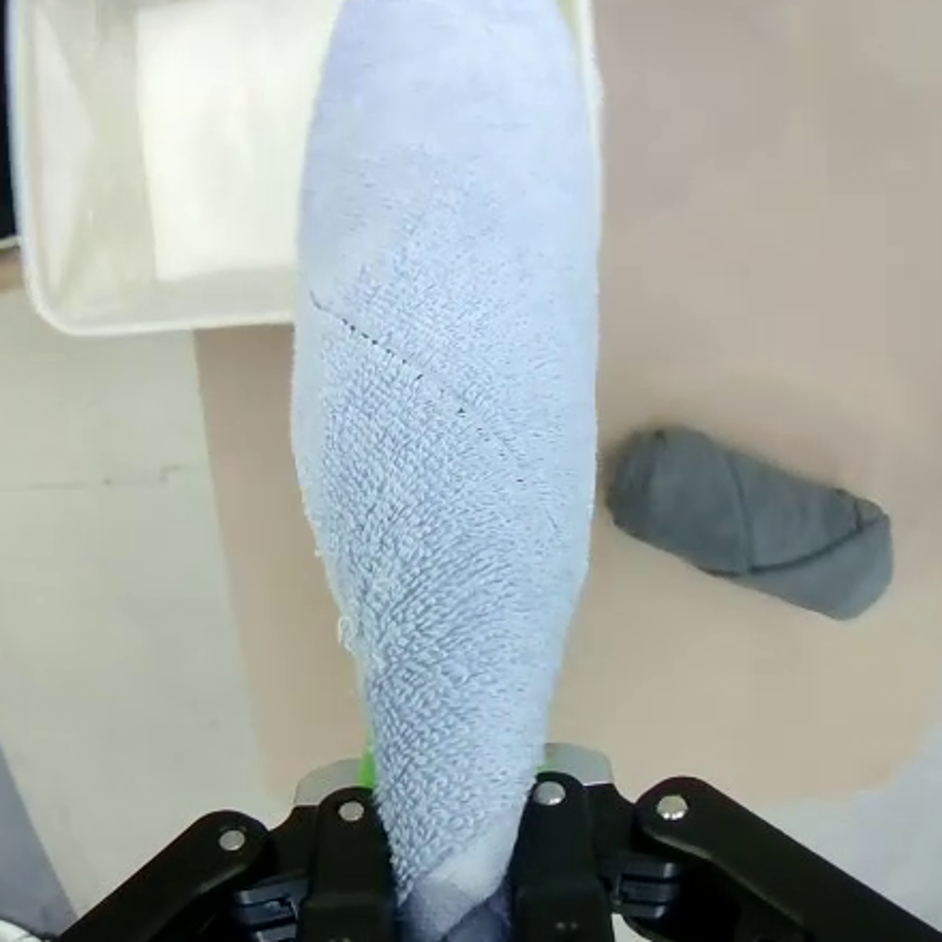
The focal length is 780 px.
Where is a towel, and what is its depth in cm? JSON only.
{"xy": [450, 191], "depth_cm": 12.7}
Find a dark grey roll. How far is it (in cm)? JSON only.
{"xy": [761, 527], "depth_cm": 43.3}
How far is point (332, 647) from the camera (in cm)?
58.0
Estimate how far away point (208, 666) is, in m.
1.672
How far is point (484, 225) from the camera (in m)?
0.126
